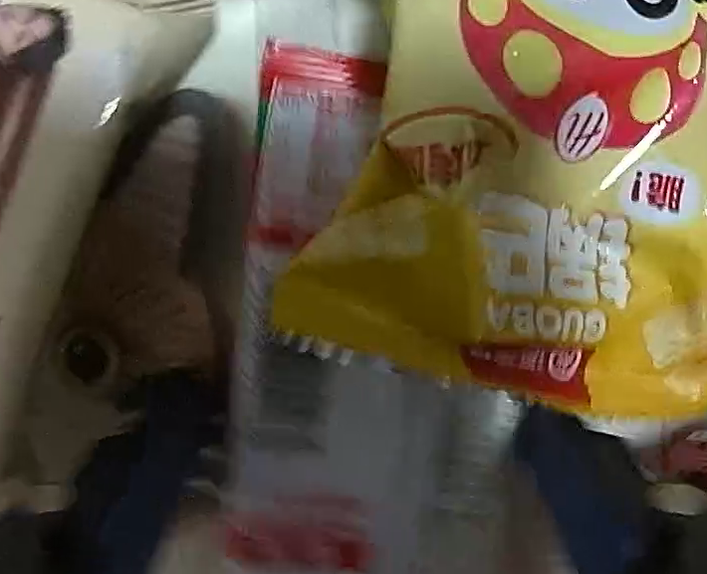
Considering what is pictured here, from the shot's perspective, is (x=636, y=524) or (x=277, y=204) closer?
(x=636, y=524)

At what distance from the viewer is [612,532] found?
0.073m

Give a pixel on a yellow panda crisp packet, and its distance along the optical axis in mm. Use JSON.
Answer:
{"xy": [544, 158], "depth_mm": 90}

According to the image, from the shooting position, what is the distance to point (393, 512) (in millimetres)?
109

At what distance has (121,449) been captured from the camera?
8.4cm

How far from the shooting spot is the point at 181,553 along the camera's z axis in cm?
11.6

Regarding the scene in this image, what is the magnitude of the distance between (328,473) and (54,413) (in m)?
0.057

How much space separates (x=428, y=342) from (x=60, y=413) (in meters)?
0.077

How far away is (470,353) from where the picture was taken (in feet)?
0.304

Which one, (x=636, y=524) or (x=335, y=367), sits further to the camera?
(x=335, y=367)

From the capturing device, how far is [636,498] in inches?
3.00

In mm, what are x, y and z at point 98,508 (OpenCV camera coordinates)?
(-33, 30, 72)

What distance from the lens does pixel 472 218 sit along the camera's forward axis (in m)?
0.090

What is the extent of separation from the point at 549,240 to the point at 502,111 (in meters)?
0.021

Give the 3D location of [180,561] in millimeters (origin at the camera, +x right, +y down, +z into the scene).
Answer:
(-36, 59, 116)

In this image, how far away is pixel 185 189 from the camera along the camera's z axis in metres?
0.113
